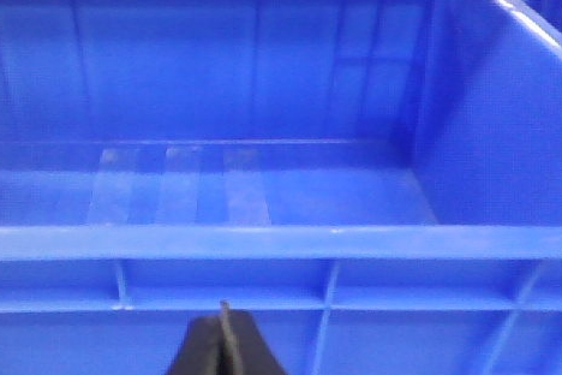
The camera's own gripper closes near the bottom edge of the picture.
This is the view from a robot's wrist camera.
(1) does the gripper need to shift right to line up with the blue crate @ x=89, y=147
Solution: no
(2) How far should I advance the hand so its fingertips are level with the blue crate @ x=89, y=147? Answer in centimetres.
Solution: about 38 centimetres
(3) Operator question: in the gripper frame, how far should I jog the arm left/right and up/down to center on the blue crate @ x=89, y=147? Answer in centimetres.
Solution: 10 centimetres left / 6 centimetres down
